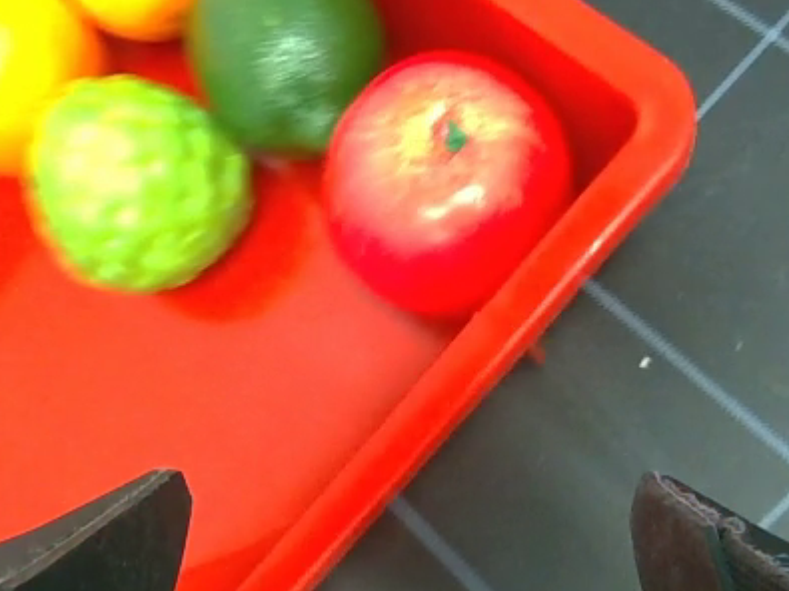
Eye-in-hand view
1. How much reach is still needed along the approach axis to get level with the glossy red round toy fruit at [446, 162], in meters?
Around 0.107 m
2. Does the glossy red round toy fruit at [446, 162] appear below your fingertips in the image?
No
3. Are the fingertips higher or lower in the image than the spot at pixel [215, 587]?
Higher
